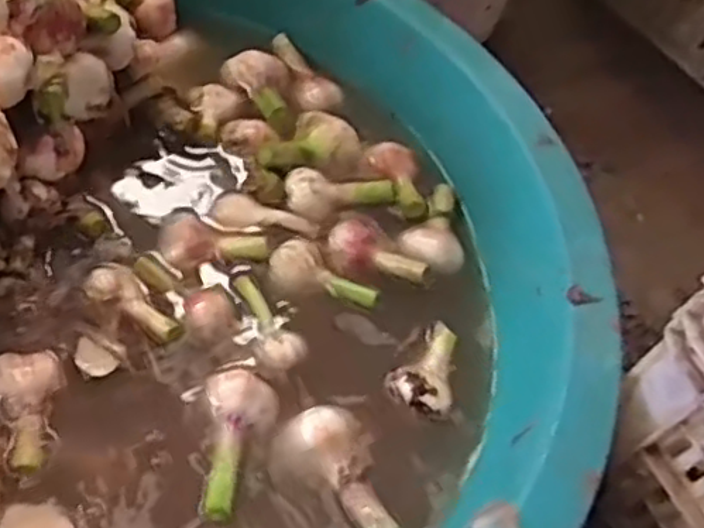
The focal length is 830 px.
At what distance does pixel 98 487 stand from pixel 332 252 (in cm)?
27.9

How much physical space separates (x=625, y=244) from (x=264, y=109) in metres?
0.461

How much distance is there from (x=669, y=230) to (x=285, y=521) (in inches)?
29.72

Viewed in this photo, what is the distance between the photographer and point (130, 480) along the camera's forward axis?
580 mm

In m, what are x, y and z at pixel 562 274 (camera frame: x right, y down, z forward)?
(0.150, 0.005, 0.677)

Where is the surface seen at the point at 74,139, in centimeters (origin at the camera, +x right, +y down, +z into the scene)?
(-23.2, -10.4, 66.6)

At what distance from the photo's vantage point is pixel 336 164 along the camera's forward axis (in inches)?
32.23

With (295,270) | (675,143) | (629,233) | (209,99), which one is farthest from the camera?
(675,143)

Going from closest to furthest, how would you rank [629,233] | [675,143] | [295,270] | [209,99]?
[295,270]
[209,99]
[629,233]
[675,143]

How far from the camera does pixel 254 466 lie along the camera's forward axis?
2.014ft

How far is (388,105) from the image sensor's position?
0.854 meters

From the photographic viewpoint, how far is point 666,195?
1.163 metres

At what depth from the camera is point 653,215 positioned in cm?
118.0

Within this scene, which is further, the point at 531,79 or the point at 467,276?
the point at 531,79

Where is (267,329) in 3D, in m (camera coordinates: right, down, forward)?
(-0.069, 0.051, 0.672)

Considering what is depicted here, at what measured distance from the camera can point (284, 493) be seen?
610 mm

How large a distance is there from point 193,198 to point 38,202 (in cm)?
15.0

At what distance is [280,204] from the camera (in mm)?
749

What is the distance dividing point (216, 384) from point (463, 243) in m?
0.276

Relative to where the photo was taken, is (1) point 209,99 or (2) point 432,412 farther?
(1) point 209,99

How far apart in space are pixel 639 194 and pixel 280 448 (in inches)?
28.38

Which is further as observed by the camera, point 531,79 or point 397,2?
point 531,79

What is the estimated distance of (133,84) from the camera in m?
0.744
